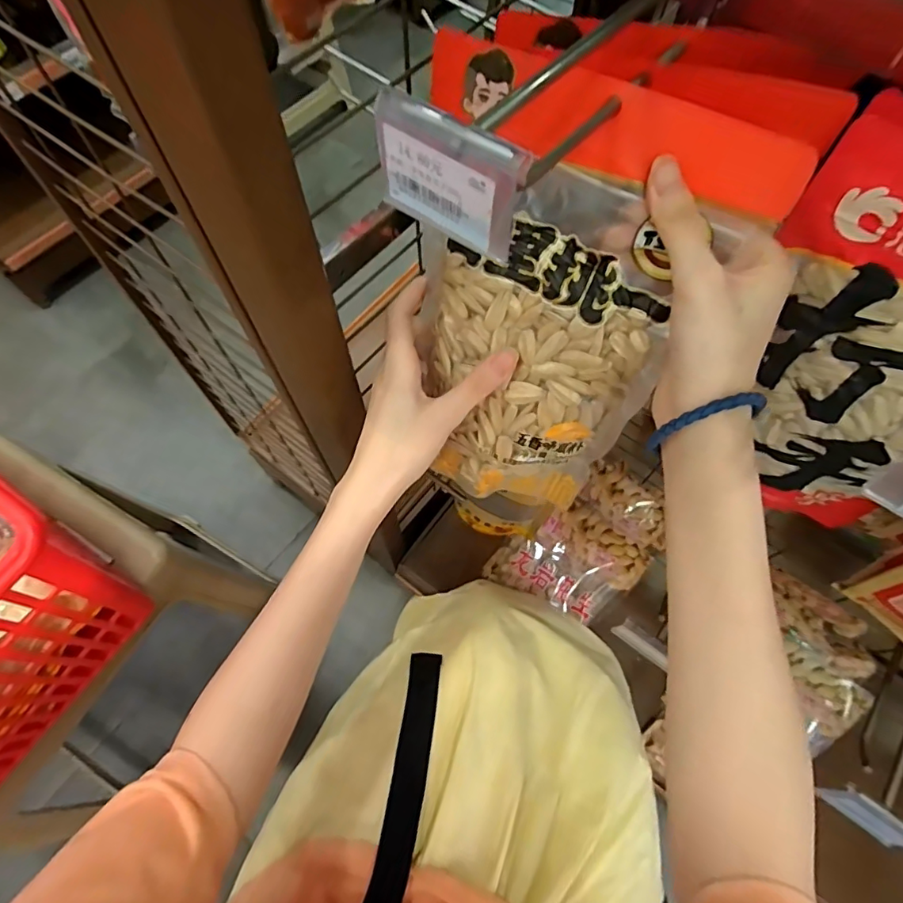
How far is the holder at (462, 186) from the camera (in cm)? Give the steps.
Edge pixels: (375, 125), (519, 198)
True size ~ 4.9 cm
Size in the image = sqrt((519 - 375)**2 + (198 - 125)**2) = 161 px
Focal length ~ 520 px
Distance from the camera = focal length * true size / size in the image = 520 * 4.9 / 161 = 15.8 cm
